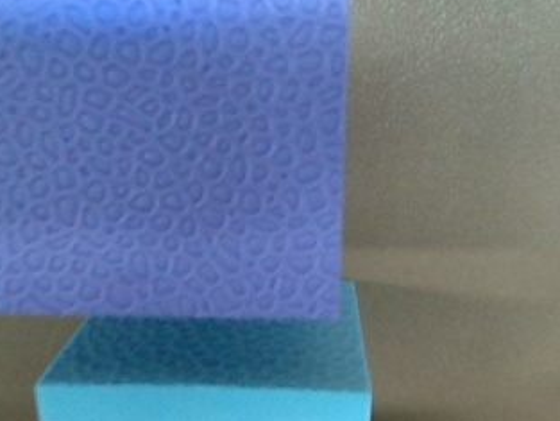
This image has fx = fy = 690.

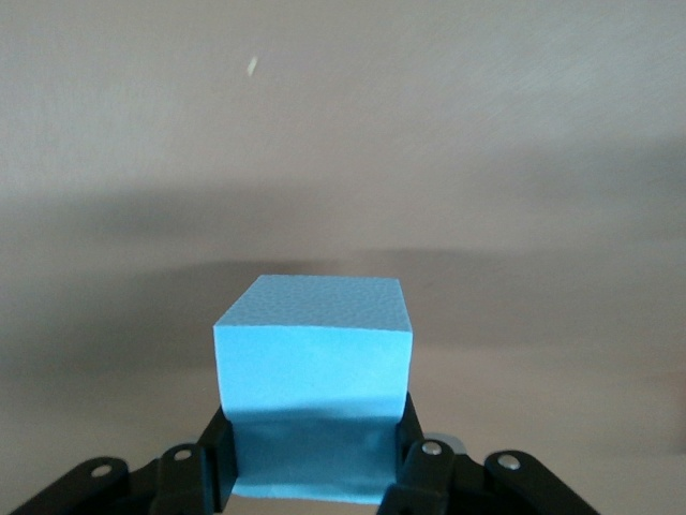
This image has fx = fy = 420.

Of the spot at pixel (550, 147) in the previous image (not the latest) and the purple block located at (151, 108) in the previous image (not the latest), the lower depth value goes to the purple block located at (151, 108) in the previous image (not the latest).
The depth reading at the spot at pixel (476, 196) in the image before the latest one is 16.6 centimeters.
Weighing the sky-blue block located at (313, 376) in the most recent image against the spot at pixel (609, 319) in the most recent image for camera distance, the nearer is the sky-blue block located at (313, 376) in the most recent image.
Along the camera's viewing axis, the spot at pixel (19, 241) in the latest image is 25.6 centimeters out.
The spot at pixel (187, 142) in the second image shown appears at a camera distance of 23.8 centimeters.
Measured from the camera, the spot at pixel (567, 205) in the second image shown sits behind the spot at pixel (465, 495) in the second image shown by 14.5 centimeters.
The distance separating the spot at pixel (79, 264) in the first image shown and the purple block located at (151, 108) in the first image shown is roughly 2.7 centimeters.
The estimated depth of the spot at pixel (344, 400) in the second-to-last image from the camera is 11.6 centimeters.
